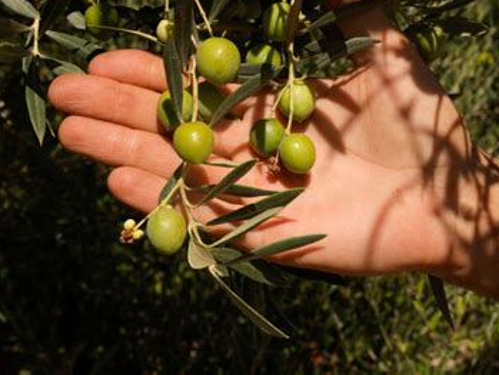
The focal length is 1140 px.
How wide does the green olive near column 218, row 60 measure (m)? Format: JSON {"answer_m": 0.019}
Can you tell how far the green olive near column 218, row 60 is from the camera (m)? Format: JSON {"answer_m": 0.487}
